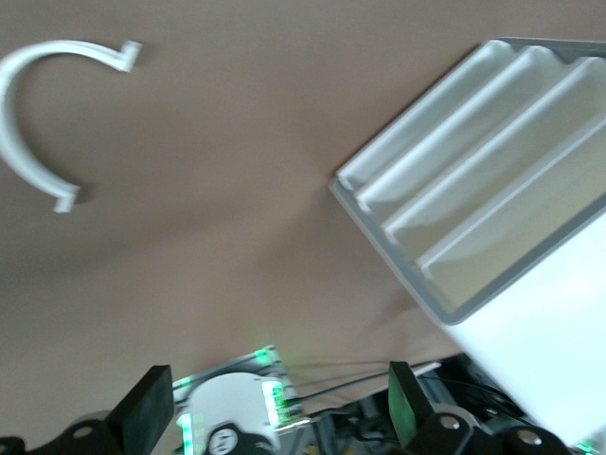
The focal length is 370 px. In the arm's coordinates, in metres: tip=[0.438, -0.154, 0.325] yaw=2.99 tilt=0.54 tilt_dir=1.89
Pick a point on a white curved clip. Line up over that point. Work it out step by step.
White curved clip: at (15, 152)
Spot straight below the gripper: (222, 142)
Error right in the image ≈ -0.206 m
Error up in the image ≈ 0.017 m (as if seen from straight overhead; perspective puts the point's pixel below the landing spot)
Image right, in the arm's axes = (cos(yaw), sin(yaw)) = (cos(2.99), sin(2.99)) = (-0.989, 0.151)
Image up, in the arm's axes = (-sin(yaw), cos(yaw)) = (-0.151, -0.989)
Move = error right * image right + error up * image up = -0.206 * (-0.989, 0.151) + 0.017 * (-0.151, -0.989) = (0.201, -0.048) m
New position = tip + move = (0.438, -0.154) + (0.201, -0.048) = (0.639, -0.202) m
Length of the move = sqrt(0.201^2 + (-0.048)^2) = 0.207 m
Lined up already (within 0.02 m)? 0.207 >= 0.02, so no
